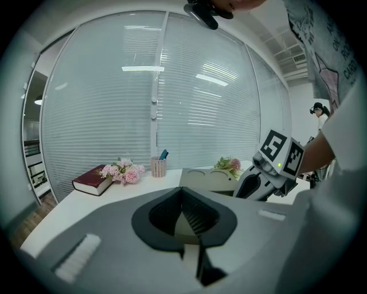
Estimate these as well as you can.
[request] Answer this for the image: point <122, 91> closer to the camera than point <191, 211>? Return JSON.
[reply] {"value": false}
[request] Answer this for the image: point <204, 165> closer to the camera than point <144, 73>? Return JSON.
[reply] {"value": false}
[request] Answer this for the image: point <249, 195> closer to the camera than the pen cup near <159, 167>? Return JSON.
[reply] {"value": true}
